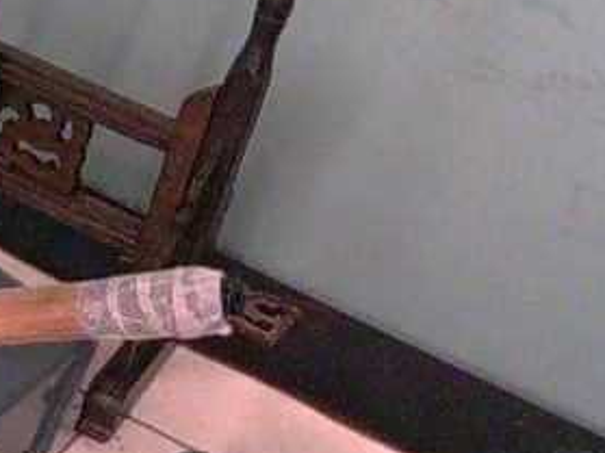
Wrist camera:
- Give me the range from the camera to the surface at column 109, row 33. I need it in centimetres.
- Around 44.4 centimetres
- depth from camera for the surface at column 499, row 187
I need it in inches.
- Around 16.0 inches
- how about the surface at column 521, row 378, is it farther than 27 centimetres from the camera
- Yes
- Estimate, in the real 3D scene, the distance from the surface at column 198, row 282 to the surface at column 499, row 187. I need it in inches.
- Around 10.1 inches
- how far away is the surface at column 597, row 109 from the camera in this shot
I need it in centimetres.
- Around 38.0 centimetres
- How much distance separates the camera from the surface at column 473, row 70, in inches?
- Around 15.4 inches
